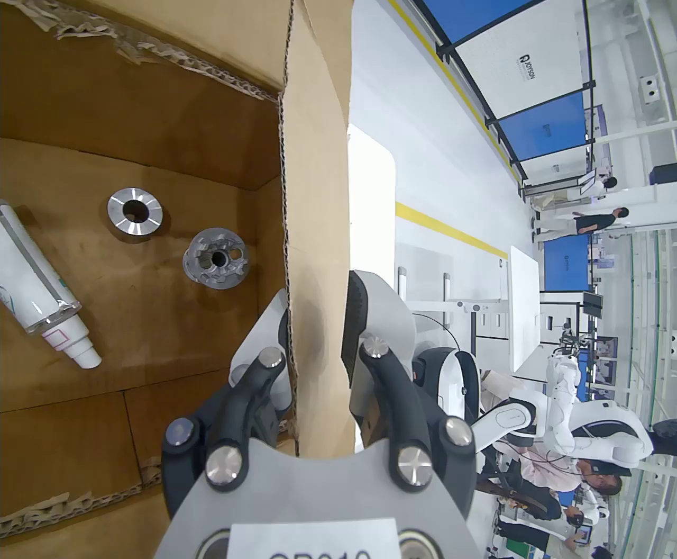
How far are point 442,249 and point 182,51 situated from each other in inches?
86.96

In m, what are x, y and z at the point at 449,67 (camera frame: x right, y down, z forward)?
(1.312, -2.236, 2.442)

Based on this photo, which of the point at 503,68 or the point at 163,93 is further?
the point at 503,68

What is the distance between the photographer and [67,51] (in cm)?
14.4

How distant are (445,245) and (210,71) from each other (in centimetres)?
225.5

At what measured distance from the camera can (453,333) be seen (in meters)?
2.14

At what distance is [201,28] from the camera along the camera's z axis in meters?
0.16

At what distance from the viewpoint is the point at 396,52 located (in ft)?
5.85

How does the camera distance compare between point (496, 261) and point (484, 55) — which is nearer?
point (484, 55)

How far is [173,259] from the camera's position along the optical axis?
30.1 cm

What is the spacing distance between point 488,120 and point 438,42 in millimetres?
1420

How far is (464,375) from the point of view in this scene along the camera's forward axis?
5.326ft

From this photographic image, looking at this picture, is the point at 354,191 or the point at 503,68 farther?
the point at 503,68

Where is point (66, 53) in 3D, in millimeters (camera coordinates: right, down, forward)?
(-161, -149, 145)

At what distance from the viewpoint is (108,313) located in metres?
0.26

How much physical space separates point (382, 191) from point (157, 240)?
0.42m

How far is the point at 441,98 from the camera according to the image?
7.433ft
